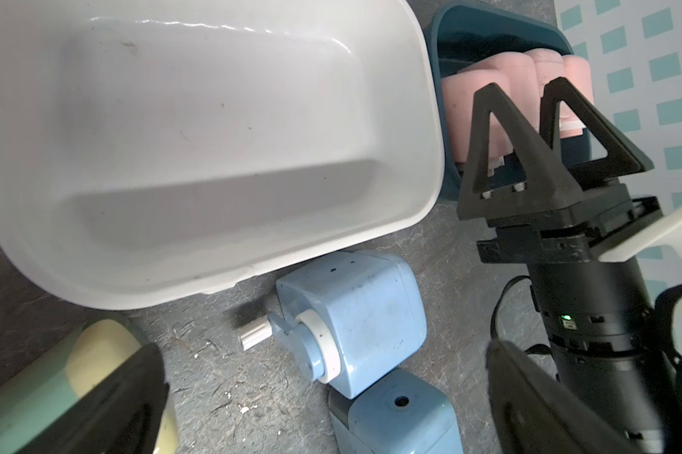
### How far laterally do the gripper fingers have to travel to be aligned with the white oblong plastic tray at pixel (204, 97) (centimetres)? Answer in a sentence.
The lateral shift required before the jaws line up with the white oblong plastic tray at pixel (204, 97) is 7.8 centimetres to the left.

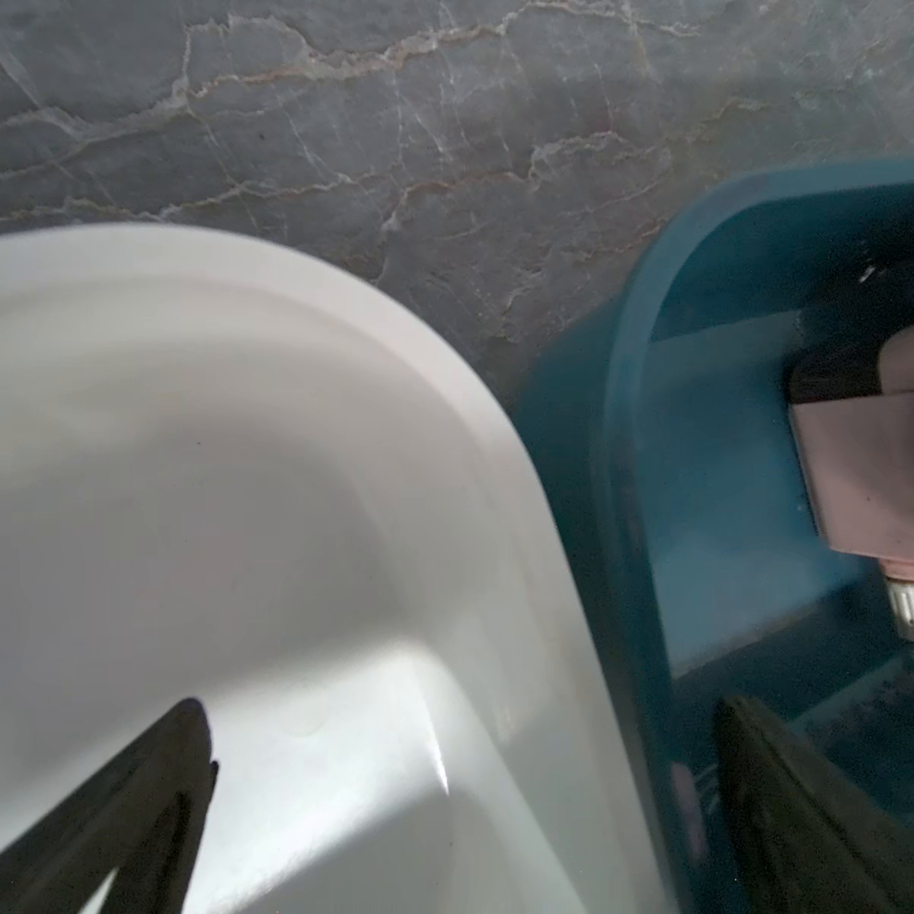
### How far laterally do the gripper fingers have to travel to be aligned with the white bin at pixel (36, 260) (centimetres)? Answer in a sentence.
The lateral shift required before the jaws line up with the white bin at pixel (36, 260) is 4.5 centimetres to the left.

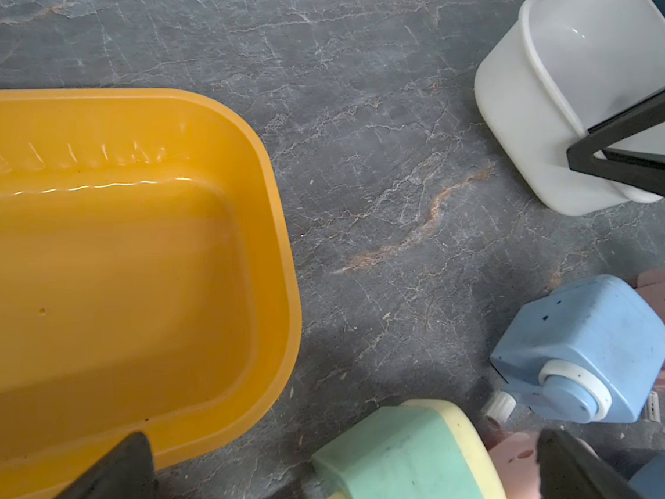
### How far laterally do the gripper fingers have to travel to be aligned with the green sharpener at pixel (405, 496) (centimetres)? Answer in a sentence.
The lateral shift required before the jaws line up with the green sharpener at pixel (405, 496) is 2.6 centimetres to the right.

